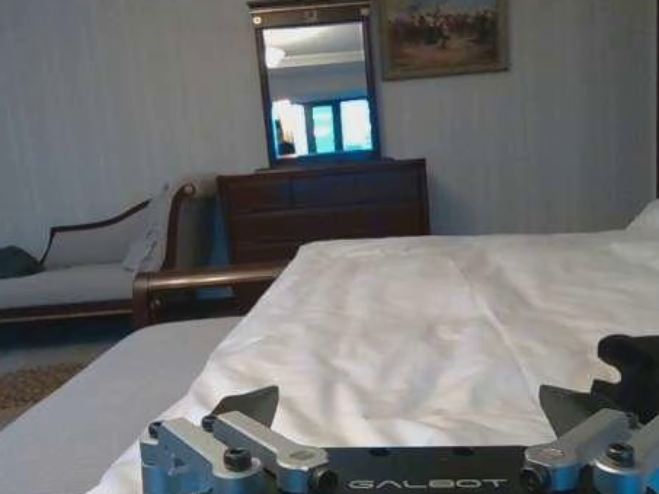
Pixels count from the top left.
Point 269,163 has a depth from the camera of 3.7 meters.
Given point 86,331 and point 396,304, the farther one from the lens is point 86,331.
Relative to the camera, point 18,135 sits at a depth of 3.8 meters.
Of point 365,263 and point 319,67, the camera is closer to point 365,263.
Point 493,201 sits 3.7 meters from the camera.
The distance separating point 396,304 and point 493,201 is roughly 2.9 meters.
